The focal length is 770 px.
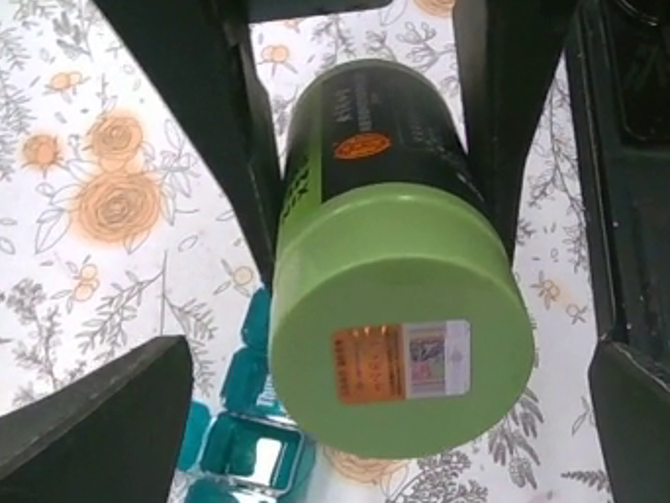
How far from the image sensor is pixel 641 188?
380 mm

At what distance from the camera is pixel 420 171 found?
0.15m

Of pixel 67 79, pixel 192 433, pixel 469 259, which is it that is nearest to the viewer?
pixel 469 259

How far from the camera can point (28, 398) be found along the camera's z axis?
1.174ft

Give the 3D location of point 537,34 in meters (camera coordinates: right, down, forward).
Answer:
(0.040, -0.043, 0.150)

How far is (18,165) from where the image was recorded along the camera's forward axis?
0.41 metres

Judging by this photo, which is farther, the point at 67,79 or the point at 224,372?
the point at 67,79

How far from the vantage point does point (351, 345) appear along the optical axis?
137 millimetres

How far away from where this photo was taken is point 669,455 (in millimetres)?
104

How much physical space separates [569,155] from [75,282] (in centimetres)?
25.4

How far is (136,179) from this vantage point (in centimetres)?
40.3

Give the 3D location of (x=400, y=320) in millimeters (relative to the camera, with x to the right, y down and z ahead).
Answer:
(12, 12, 134)

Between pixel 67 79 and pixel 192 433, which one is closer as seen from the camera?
pixel 192 433

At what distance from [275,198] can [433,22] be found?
28.6 centimetres

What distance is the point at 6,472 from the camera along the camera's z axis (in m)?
0.09

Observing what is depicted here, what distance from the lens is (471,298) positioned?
132 millimetres

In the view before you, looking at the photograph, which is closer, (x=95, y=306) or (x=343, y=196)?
(x=343, y=196)

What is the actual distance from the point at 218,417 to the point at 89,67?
0.22m

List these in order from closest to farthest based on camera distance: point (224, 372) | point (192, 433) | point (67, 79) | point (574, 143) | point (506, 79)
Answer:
point (506, 79) → point (192, 433) → point (224, 372) → point (574, 143) → point (67, 79)

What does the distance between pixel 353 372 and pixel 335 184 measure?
39 mm

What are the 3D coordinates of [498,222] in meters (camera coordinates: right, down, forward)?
(0.039, -0.007, 0.181)

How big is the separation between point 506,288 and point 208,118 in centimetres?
7.0

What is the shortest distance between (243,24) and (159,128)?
23.6cm
